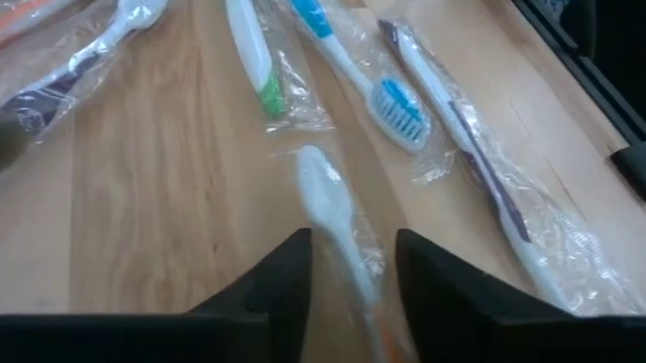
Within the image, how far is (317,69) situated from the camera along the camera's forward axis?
0.149 m

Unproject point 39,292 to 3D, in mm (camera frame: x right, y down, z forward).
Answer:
(-75, 29, 92)

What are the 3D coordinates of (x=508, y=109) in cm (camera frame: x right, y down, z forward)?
(8.6, -3.3, 15.9)

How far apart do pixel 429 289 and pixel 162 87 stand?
0.385ft

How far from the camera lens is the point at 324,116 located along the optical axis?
0.137 meters

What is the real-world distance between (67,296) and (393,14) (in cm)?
18.0

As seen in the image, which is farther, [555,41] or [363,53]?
[555,41]

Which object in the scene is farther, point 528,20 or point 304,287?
point 528,20

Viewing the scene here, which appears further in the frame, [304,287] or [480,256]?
[480,256]

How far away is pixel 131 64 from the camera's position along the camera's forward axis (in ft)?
0.440

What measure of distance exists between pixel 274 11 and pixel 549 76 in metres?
0.143

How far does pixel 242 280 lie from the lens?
7.0 centimetres

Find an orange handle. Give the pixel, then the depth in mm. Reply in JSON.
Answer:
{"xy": [385, 343], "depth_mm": 98}

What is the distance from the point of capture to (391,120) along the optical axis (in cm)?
13.4

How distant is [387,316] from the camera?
102mm

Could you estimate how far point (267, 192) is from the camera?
0.383ft

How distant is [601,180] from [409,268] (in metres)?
0.114

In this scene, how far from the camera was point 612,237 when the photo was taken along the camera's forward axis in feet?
0.434
